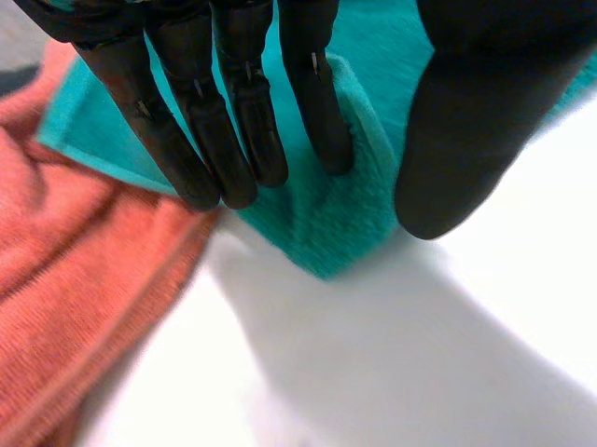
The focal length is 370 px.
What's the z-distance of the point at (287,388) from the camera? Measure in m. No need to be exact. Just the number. 0.14
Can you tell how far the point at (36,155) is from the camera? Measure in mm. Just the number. 211
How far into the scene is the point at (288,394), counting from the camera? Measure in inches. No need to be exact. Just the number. 5
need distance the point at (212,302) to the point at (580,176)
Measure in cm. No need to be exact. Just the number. 16
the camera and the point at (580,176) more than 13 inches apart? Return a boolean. false
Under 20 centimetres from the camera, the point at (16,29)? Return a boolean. false
